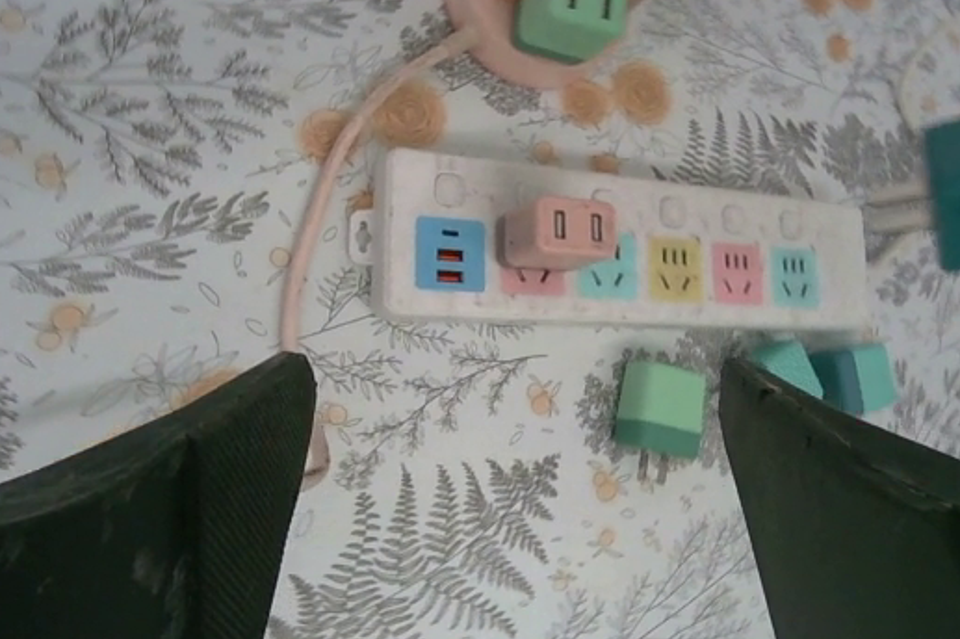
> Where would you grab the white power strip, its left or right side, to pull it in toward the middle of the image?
Left.
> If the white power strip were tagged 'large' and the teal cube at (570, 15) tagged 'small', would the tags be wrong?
No.
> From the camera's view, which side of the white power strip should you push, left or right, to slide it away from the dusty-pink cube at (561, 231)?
Left.
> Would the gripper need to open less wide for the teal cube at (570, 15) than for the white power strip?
Yes.
